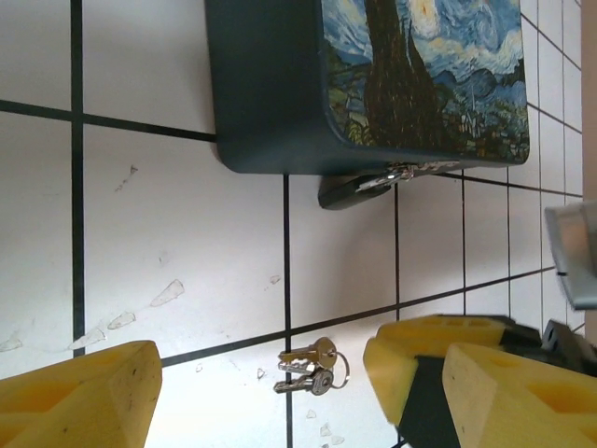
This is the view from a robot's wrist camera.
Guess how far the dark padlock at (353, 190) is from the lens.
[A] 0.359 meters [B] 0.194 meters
[B]
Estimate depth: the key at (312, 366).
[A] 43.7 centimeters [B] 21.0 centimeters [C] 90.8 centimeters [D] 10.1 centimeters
[B]
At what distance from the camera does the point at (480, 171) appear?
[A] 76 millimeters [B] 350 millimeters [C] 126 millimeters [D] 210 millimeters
[B]
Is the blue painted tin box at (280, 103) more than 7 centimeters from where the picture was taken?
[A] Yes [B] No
[A]
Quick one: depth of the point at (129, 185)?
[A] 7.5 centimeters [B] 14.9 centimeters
[B]
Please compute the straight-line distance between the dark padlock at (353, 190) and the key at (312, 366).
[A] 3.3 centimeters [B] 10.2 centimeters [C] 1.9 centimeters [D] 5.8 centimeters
[B]
